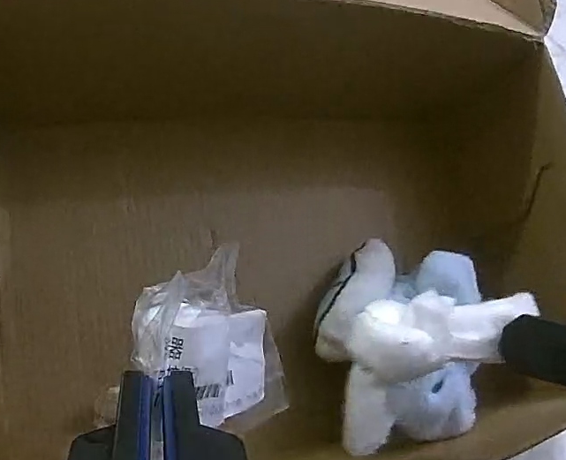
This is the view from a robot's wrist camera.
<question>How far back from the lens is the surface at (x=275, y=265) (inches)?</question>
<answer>10.9 in.</answer>
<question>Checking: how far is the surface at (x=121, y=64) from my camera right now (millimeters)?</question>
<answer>219 mm.</answer>
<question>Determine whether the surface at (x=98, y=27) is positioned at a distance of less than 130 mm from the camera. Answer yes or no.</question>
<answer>No.</answer>
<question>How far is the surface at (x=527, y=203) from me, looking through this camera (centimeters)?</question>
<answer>28.6 cm.</answer>
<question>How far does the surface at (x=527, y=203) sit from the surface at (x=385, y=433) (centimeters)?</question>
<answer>15.6 cm.</answer>
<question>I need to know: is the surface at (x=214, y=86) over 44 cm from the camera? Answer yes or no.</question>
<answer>No.</answer>
